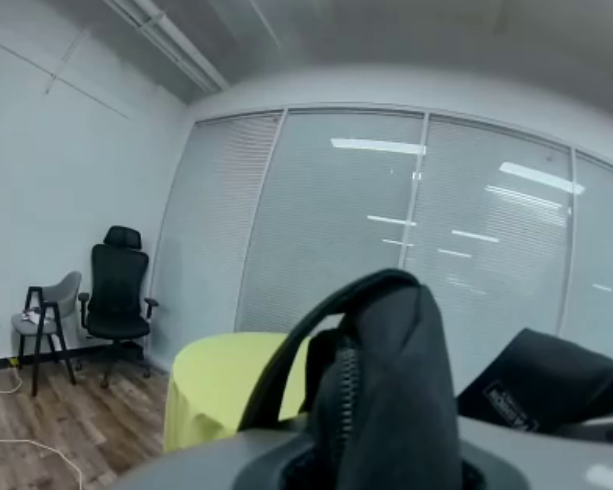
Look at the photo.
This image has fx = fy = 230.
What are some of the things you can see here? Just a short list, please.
Chairs, tables, a black bag, glass panels with blinds
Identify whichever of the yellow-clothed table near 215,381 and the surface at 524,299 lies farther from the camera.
The surface at 524,299
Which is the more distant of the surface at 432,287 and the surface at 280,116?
The surface at 280,116
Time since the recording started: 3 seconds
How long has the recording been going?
The recording has been going for 3 seconds.
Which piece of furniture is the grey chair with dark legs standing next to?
A black office chair
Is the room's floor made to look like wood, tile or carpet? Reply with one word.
Wood
